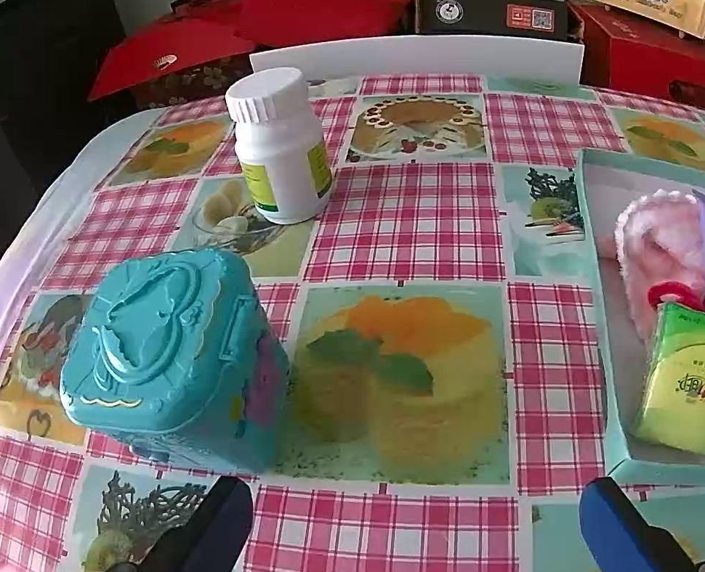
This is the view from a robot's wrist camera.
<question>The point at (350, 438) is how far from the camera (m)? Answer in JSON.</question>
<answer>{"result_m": 0.205}</answer>
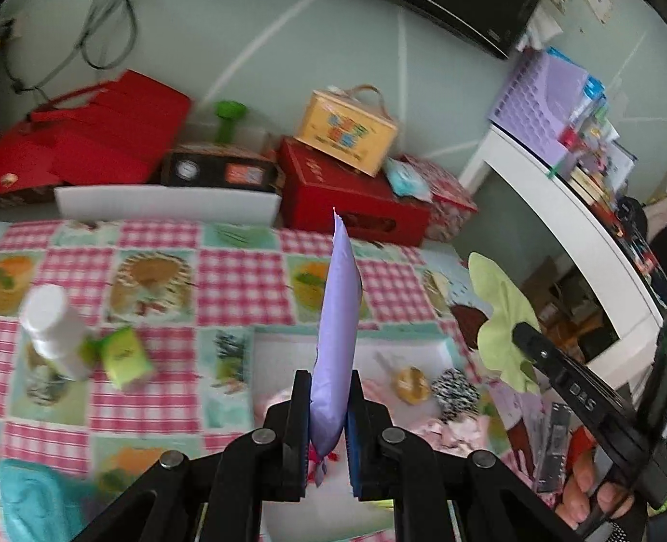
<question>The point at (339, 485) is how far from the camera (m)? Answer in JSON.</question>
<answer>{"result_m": 0.241}</answer>
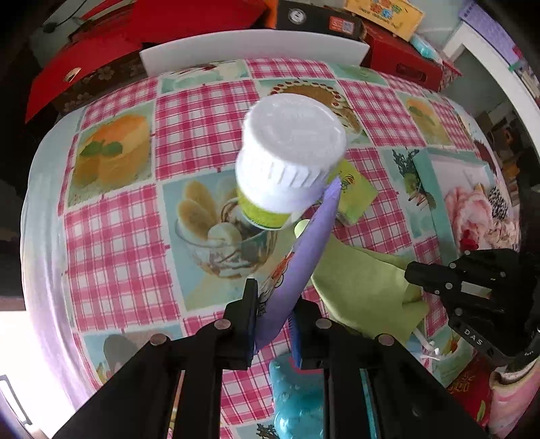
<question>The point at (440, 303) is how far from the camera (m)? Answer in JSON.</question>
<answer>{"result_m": 0.177}</answer>
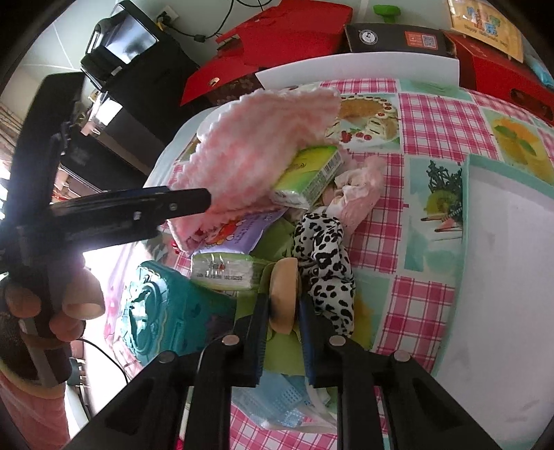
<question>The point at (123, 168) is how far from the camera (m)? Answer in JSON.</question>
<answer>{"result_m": 0.541}</answer>
